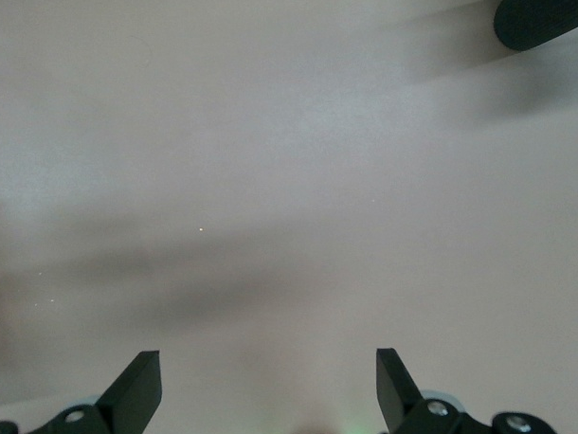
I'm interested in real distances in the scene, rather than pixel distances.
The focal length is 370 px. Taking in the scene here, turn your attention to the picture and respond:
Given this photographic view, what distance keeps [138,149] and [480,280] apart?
65.8 centimetres

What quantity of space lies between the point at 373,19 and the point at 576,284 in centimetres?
59.8

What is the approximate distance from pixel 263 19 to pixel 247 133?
0.19 m

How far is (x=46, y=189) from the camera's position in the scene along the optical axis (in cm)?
65.6

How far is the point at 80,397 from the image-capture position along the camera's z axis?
71.7 centimetres

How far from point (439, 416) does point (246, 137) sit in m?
0.58

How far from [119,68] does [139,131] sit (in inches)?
4.23

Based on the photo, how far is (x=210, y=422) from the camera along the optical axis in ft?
2.36

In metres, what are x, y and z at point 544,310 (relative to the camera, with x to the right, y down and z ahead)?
(0.476, 0.174, 0.670)

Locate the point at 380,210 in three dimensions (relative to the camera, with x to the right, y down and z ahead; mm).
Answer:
(162, -11, 649)

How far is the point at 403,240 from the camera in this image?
0.66 m

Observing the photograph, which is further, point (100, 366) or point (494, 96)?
point (100, 366)

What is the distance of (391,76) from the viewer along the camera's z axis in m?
0.61

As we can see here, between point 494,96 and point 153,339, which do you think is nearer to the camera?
point 494,96

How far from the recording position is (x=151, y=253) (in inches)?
26.38

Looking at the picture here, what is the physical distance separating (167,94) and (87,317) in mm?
441

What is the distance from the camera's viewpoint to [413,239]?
655 millimetres

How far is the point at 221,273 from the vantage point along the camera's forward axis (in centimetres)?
67.3

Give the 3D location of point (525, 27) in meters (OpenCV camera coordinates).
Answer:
(0.344, -0.277, 0.528)

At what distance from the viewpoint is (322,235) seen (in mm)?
658

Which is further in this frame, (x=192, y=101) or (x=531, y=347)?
(x=531, y=347)
